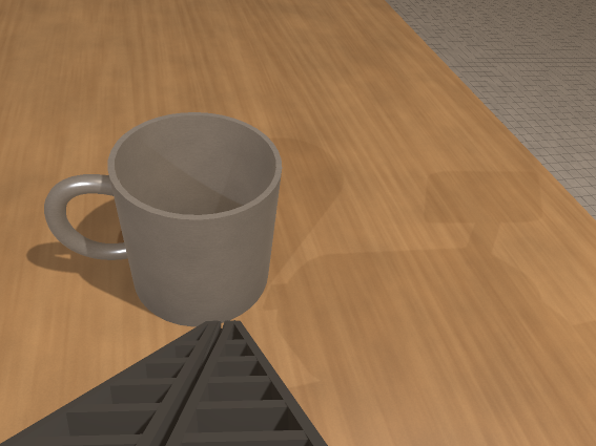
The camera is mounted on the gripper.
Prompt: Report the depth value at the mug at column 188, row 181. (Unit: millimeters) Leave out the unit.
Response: 286

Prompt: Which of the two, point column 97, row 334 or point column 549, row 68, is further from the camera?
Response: point column 549, row 68

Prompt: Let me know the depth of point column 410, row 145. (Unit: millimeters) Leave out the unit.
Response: 419

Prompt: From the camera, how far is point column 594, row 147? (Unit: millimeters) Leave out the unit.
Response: 1941

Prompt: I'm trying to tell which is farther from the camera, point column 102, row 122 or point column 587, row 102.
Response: point column 587, row 102

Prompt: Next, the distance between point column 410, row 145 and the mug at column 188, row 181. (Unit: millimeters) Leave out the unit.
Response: 224

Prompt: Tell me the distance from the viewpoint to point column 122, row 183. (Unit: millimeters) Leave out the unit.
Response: 236

